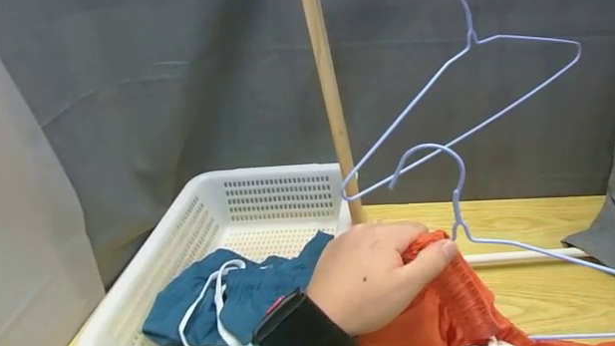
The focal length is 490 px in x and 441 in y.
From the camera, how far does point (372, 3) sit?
26.52 inches

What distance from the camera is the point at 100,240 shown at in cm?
76.1

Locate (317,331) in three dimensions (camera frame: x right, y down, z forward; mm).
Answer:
(10, 123, 379)

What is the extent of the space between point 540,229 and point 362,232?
0.418m

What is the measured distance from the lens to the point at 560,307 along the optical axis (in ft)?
1.935

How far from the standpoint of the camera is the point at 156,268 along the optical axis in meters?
0.705

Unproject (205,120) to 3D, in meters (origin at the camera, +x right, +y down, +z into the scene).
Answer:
(-0.159, -0.095, 0.806)

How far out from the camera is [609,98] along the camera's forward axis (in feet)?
2.091

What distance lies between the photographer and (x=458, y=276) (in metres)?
0.413

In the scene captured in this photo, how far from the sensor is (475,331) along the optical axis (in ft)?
1.376

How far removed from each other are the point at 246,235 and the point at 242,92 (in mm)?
261

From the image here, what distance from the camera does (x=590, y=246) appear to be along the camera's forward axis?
0.612 meters

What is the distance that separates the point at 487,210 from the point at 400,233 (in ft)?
1.342

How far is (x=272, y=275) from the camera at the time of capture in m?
0.600

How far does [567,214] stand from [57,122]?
71.9 cm

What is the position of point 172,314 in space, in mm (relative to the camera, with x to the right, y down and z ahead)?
(-152, 179, 649)
